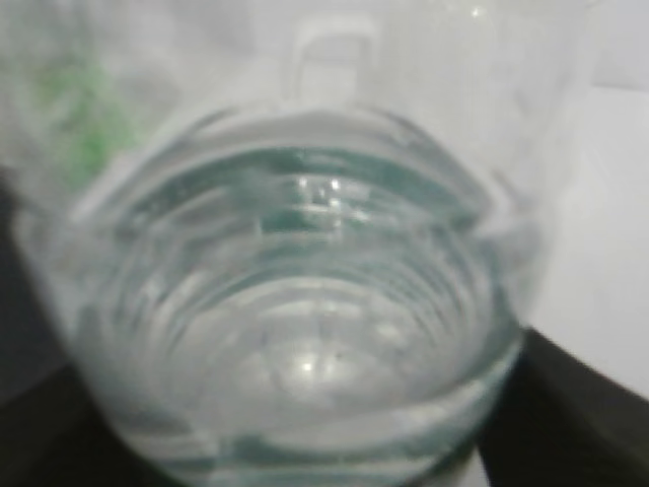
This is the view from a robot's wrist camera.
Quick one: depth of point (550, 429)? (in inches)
3 inches
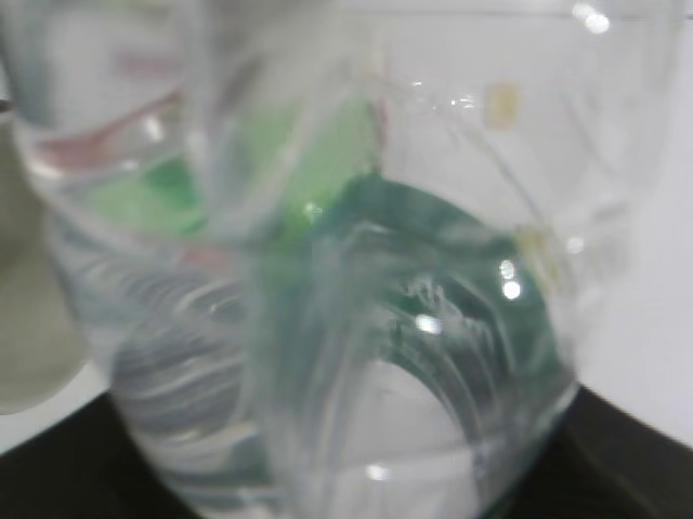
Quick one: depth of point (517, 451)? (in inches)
3 inches
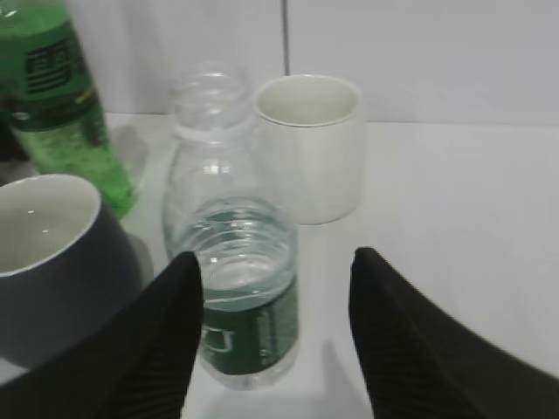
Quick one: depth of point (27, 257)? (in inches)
10 inches
